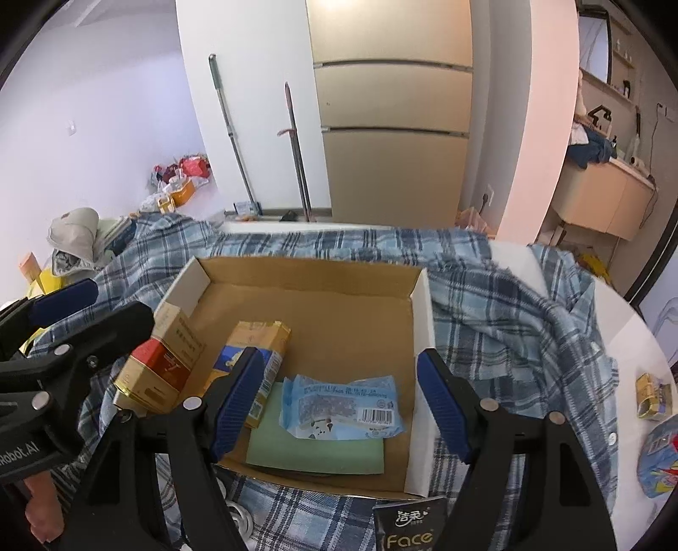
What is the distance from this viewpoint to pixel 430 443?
0.122 metres

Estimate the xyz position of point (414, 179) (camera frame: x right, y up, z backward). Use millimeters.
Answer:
(278, 377, -868)

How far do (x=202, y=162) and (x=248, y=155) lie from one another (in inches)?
59.42

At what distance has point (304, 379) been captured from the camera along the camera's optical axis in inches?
6.49

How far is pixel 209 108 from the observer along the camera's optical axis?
1.166 m

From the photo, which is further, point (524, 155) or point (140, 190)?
point (140, 190)

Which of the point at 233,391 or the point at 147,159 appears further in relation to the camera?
the point at 147,159

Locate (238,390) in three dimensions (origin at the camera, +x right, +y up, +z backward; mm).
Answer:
(-34, -36, -78)

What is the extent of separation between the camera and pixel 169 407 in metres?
0.172

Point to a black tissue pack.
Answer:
(409, 526)

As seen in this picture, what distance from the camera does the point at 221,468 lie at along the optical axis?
0.147m

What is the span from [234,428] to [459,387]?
73 millimetres

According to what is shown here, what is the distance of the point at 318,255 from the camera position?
0.297 metres

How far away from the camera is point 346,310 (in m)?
0.241

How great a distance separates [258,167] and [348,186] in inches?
32.54

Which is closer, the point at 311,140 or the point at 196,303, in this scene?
the point at 196,303

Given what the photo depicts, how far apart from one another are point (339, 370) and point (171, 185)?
2647mm

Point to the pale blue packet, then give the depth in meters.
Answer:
(343, 403), 0.149 meters

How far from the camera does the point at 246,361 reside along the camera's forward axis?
0.092 m
